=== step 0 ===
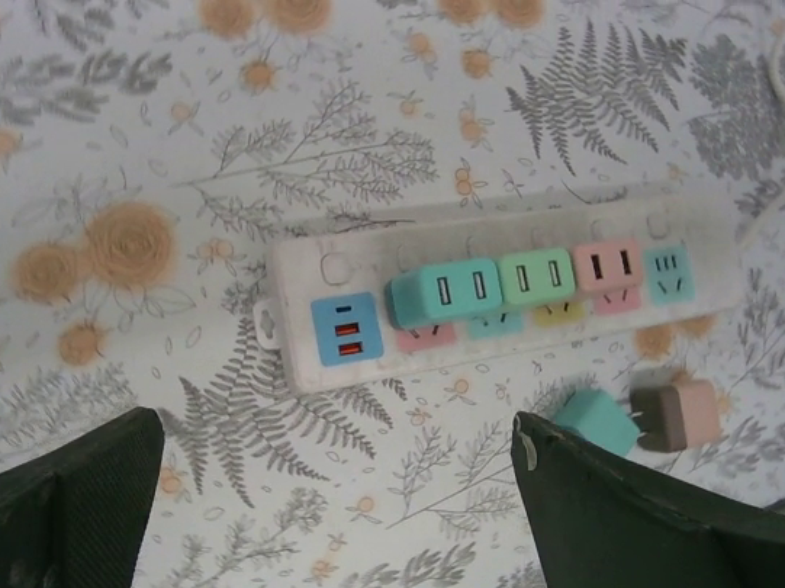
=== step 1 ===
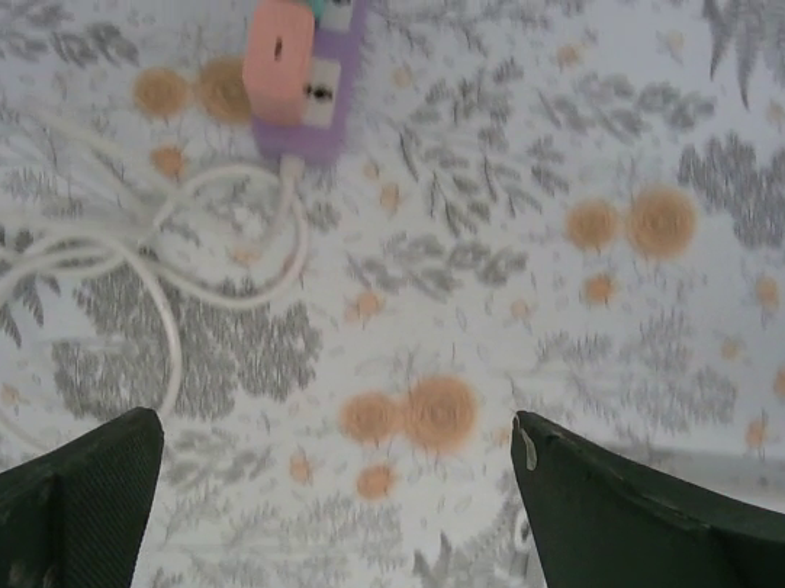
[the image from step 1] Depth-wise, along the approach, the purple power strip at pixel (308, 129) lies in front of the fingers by 7.7 inches.
